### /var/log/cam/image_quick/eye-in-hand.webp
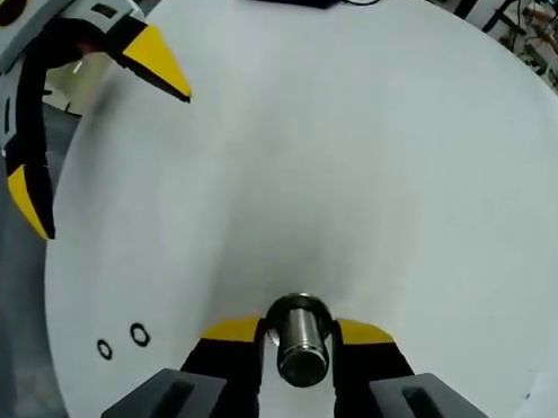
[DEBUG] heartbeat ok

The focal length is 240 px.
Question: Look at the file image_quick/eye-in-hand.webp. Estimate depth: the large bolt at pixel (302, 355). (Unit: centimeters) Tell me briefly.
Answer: Estimated at 7.3 cm.

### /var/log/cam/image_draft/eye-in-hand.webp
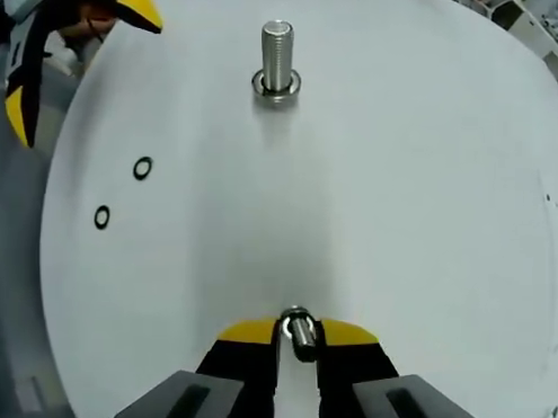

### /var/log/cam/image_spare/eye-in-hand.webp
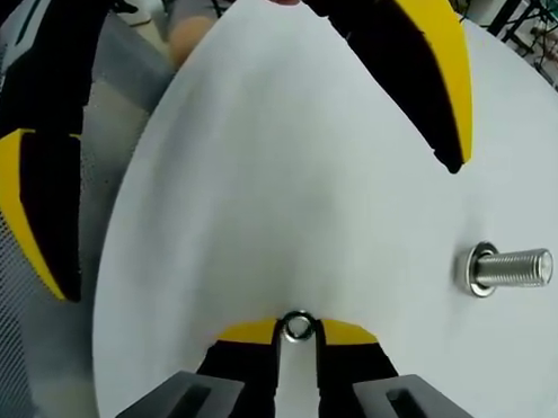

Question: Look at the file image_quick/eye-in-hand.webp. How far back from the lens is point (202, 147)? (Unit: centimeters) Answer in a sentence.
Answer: Point (202, 147) sits about 15.5 cm away.

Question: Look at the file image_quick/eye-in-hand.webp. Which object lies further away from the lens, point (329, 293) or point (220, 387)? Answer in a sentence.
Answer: My answer is point (329, 293).

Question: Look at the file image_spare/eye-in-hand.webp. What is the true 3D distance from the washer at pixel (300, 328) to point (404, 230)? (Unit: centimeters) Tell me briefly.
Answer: Straight line: 8.2 cm.

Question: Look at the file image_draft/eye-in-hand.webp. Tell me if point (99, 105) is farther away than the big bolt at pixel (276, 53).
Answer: yep

